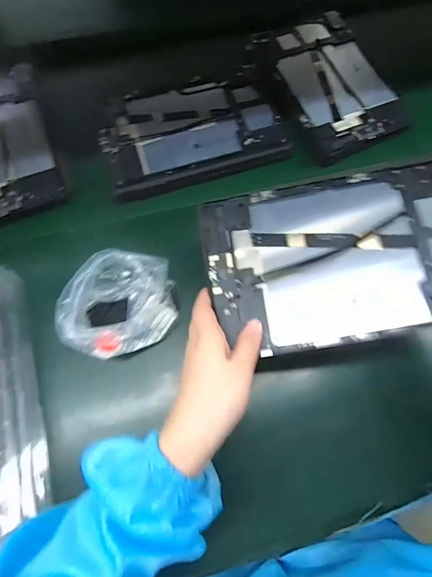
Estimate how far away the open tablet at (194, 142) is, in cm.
48.3
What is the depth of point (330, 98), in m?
0.511
